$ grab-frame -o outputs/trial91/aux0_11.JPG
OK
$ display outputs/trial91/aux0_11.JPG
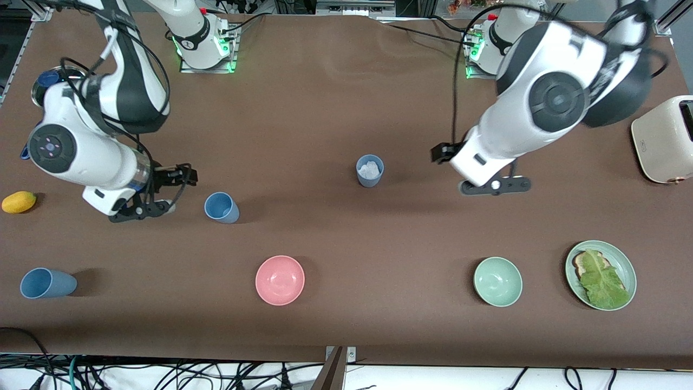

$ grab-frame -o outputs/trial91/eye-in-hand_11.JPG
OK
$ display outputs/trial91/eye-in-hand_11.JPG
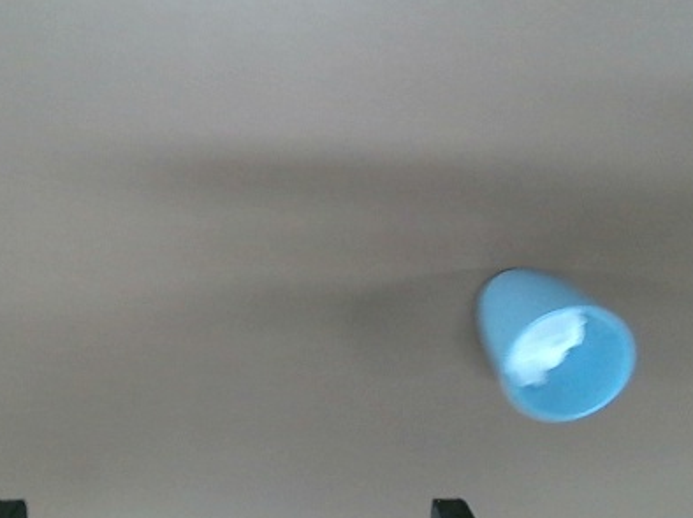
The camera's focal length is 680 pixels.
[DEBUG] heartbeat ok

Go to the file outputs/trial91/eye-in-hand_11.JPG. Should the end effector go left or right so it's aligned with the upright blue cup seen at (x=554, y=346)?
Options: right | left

right

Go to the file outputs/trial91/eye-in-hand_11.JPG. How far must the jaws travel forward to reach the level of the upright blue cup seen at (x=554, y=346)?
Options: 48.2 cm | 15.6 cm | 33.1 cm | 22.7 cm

33.1 cm

